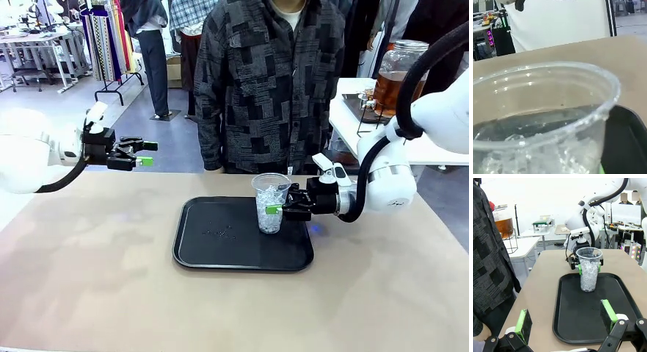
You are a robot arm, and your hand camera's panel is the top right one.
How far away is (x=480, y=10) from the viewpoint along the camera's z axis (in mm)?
3047

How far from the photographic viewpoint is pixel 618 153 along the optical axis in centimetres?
30.0

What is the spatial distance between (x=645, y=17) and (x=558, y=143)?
6.44 meters

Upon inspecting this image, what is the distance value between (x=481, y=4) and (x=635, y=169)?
10.347ft

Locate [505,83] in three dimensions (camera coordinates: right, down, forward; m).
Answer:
(-0.029, -0.002, 0.137)

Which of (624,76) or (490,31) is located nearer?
(624,76)

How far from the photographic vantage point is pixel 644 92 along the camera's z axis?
0.44 metres

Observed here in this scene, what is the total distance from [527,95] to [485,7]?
3158 millimetres

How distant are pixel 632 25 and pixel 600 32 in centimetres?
332.2

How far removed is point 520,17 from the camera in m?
2.03

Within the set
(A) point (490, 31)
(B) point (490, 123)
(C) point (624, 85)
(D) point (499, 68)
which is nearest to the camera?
(B) point (490, 123)

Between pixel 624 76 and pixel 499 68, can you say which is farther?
pixel 499 68

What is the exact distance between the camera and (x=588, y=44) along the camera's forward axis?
0.76 metres

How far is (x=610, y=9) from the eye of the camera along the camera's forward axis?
2201mm

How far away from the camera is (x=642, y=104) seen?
0.40m

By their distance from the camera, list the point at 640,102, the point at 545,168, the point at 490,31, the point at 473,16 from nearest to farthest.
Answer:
1. the point at 545,168
2. the point at 640,102
3. the point at 490,31
4. the point at 473,16

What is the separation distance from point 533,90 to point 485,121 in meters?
0.03

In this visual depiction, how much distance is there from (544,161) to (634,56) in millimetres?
571

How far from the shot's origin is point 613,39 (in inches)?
31.09

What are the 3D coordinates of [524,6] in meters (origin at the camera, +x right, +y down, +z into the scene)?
(-0.272, -0.650, 2.013)

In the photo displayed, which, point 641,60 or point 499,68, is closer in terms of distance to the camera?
point 641,60

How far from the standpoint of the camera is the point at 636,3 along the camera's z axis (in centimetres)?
589.1

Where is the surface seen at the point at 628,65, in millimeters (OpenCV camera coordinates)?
(152, -47, 566)
